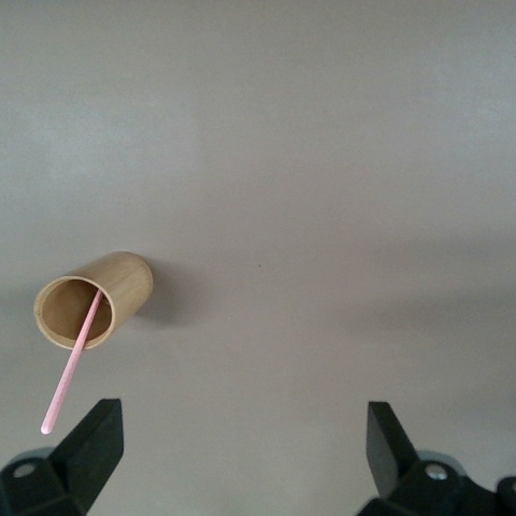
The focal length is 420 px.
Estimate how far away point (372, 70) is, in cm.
47.8
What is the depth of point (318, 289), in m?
0.53
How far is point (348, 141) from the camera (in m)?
0.49
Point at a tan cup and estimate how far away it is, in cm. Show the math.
Pixel: (122, 274)
Edges: (40, 328), (151, 277)
Size in pixels = √((151 − 40)² + (328 − 277)²) = 122 px
Actual size ≈ 13.8 cm
Distance from the camera = focal length × actual size / size in pixels = 420 × 13.8 / 122 = 47.5 cm
